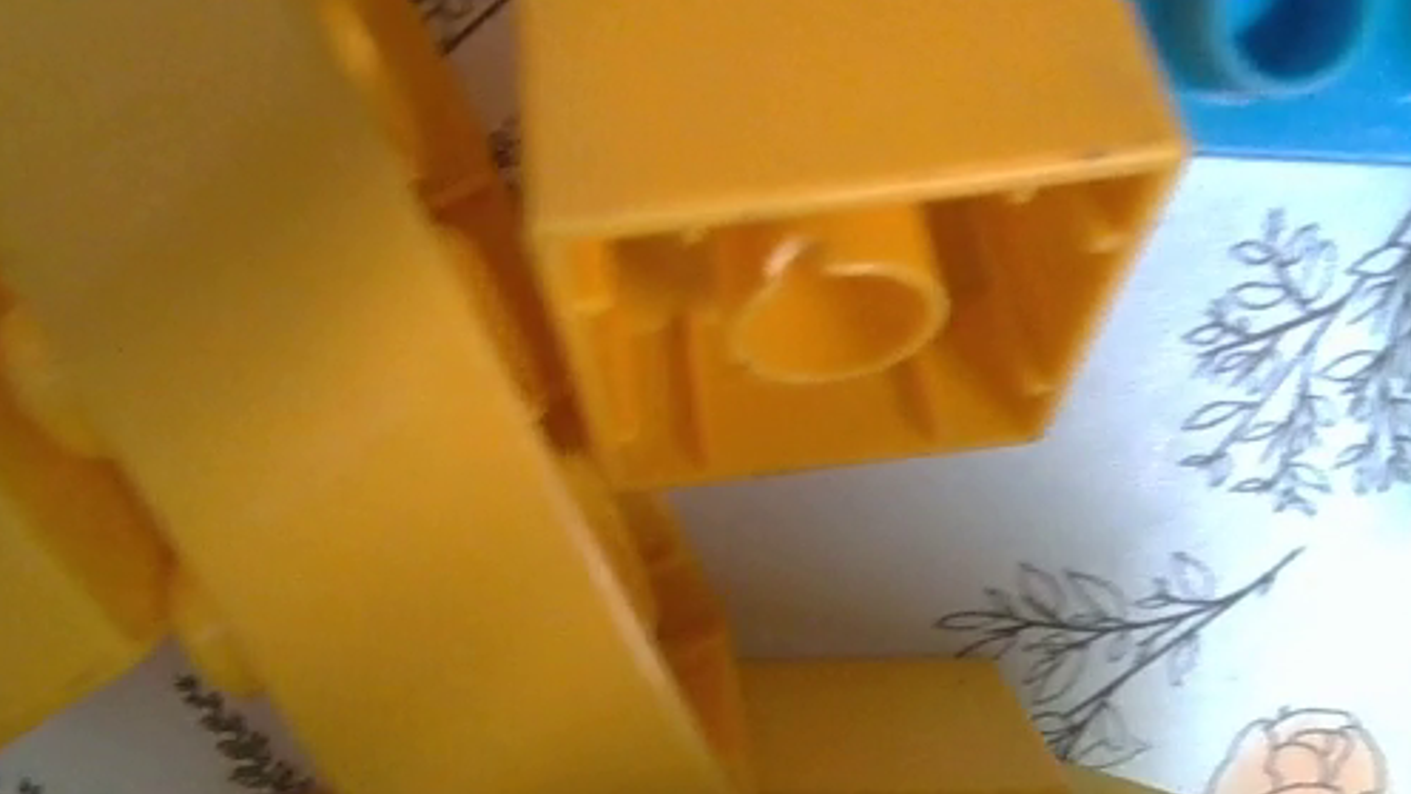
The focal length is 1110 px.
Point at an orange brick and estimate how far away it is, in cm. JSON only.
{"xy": [826, 132], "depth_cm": 5.2}
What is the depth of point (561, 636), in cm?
5.7
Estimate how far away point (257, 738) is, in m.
0.09
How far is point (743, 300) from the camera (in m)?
0.06
